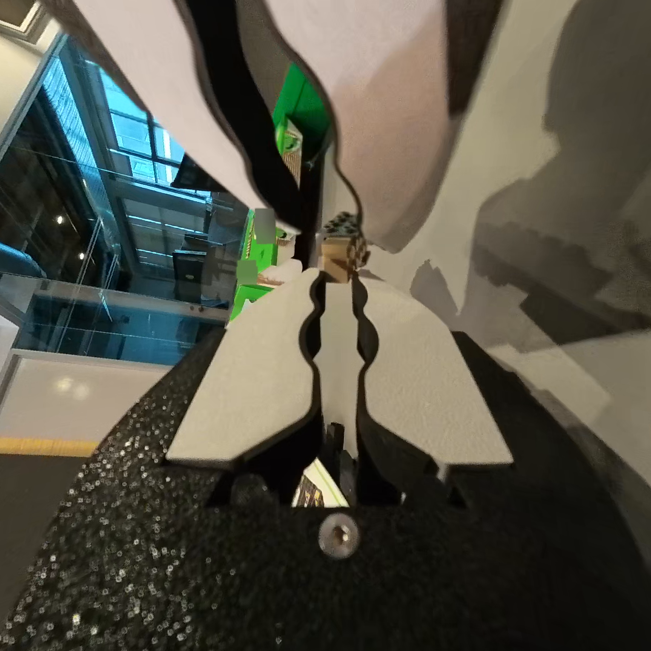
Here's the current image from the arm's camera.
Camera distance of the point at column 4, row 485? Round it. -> about 0.42 m
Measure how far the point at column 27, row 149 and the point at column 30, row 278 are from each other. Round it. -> about 1.49 m
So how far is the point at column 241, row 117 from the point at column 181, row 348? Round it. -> about 4.09 m
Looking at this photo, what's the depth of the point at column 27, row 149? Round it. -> about 3.50 m
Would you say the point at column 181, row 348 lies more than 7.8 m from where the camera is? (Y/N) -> N
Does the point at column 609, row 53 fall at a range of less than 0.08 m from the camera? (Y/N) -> N
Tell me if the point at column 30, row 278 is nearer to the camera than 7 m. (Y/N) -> Y
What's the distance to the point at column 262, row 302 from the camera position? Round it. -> about 0.11 m
